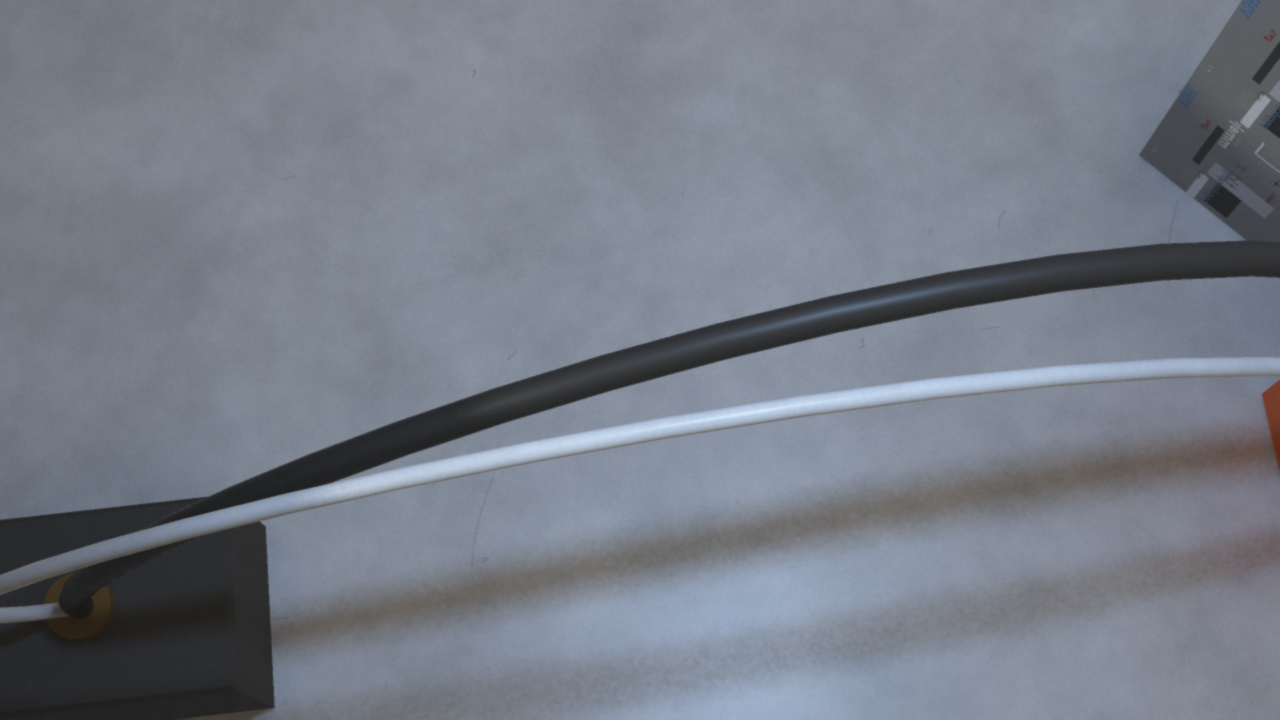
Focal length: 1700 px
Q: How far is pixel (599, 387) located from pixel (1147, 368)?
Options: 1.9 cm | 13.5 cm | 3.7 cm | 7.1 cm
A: 13.5 cm
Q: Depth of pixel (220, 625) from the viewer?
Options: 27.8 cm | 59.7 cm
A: 59.7 cm
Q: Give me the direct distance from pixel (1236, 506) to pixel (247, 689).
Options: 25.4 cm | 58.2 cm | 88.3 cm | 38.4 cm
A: 38.4 cm
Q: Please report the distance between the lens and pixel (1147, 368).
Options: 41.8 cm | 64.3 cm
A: 41.8 cm
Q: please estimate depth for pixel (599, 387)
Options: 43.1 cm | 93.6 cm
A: 43.1 cm
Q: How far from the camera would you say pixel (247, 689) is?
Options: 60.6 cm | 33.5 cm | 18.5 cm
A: 60.6 cm
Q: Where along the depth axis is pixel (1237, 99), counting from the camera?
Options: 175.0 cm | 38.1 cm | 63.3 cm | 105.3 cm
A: 63.3 cm
